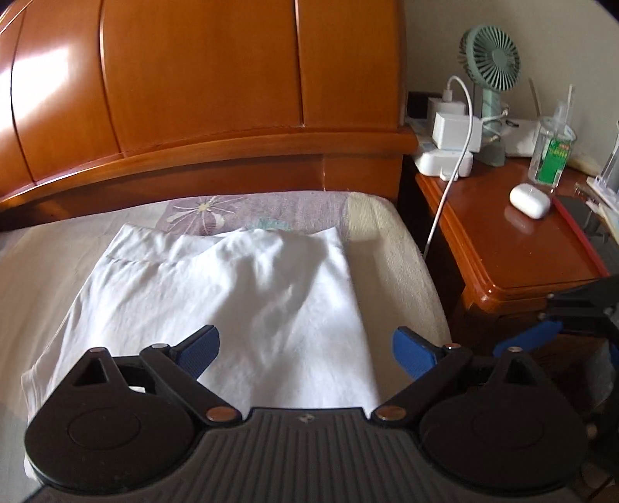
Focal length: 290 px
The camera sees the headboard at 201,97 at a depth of 27.8 centimetres.
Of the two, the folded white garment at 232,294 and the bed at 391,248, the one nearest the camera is the folded white garment.
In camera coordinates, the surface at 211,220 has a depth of 30.1 centimetres.
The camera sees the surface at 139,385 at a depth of 8.1 centimetres.
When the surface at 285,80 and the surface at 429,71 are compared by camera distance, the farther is the surface at 429,71.
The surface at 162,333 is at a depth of 16.9 centimetres.
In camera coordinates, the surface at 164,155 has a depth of 30.7 centimetres.
